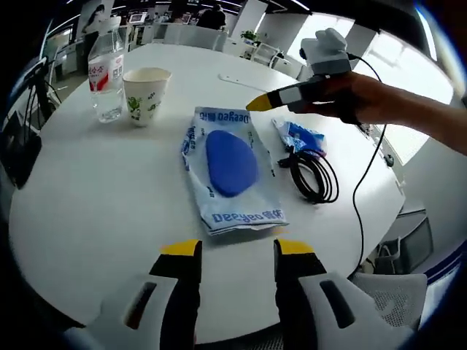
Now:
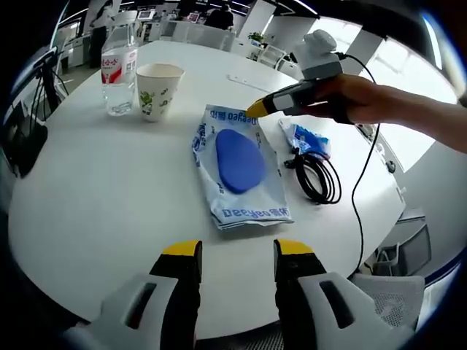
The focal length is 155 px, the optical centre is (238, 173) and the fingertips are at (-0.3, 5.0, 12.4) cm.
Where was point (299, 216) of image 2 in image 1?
[295, 218]
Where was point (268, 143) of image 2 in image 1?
[260, 142]
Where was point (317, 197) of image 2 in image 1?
[313, 197]
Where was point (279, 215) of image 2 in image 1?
[272, 218]
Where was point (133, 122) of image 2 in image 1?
[123, 127]
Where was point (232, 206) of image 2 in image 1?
[223, 211]
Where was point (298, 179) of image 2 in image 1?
[293, 178]
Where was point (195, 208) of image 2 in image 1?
[185, 213]
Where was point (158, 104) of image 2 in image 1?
[146, 109]
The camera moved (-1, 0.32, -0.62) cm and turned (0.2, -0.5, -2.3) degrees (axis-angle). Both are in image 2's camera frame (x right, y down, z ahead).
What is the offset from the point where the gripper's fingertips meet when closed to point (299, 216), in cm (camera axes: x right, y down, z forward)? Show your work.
Same point in image 1: (295, 218)
Lens distortion: small
With the camera's turn undone = (295, 218) rotated by (-0.2, 0.5, 2.3) degrees = (295, 221)
Shift in y = 221 - 216 = 5 px, too small to triangulate
Depth ≈ 20.9 cm
Right of the camera ≈ 9.0 cm
Down from the camera ≈ 6.4 cm
From the fingertips = (right, down, depth) - fingertips = (9.0, 6.4, 20.9) - (-0.3, 5.0, 12.4) = (9.3, 1.4, 8.5) cm
Between the fingers? no
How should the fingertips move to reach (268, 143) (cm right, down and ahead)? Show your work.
Same point in image 1: (260, 142)
Lens distortion: small
With the camera's turn undone = (260, 142) rotated by (-0.2, 0.5, 2.3) degrees = (263, 143)
Shift in x = 263 - 268 = -5 px, too small to triangulate
Depth ≈ 26.6 cm
Right of the camera ≈ 5.3 cm
Down from the camera ≈ -5.3 cm
From the fingertips = (right, down, depth) - fingertips = (5.3, -5.3, 26.6) - (-0.3, 5.0, 12.4) = (5.6, -10.3, 14.2) cm
Between the fingers? no
